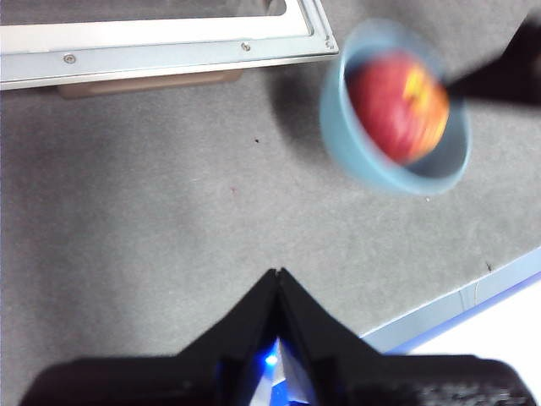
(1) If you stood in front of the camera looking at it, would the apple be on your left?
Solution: yes
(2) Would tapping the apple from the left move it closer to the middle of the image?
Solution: no
